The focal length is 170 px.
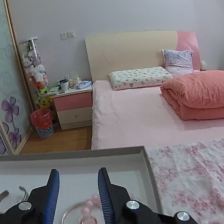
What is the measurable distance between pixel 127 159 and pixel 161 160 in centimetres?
6.7

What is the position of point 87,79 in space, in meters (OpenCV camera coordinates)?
(-0.301, -0.423, 2.135)

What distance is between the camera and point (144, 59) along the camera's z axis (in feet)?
6.627

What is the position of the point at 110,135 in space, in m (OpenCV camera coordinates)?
(-0.008, 0.135, 0.978)

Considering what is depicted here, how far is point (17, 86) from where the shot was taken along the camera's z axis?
5.958 ft

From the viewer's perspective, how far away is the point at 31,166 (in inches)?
11.51

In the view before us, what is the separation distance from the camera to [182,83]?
42.19 inches

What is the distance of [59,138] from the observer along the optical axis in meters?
1.821

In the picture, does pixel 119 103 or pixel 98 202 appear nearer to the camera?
pixel 98 202

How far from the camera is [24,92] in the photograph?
198.8 cm

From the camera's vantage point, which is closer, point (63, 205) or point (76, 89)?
point (63, 205)

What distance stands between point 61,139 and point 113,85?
81.1 cm

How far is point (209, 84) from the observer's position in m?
0.984

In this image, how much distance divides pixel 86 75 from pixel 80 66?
0.459ft

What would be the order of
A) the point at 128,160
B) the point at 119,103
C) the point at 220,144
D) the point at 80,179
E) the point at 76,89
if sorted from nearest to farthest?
the point at 80,179 → the point at 128,160 → the point at 220,144 → the point at 119,103 → the point at 76,89

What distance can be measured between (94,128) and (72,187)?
864mm

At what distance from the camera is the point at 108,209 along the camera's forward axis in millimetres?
81
